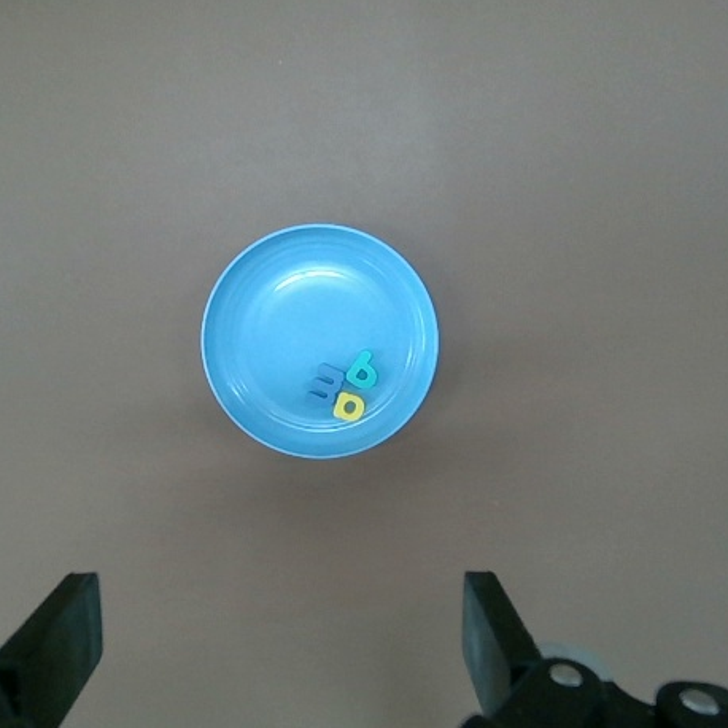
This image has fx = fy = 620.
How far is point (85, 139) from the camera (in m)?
0.516
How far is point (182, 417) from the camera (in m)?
0.552
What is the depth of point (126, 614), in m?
0.584
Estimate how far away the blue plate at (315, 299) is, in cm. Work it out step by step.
True span ≈ 19.5 cm
Edge pixels: (202, 340), (437, 340)
Span in the image = 437 - 202 = 235 px
Depth = focal length * true span / span in the image = 620 * 19.5 / 235 = 51.4 cm
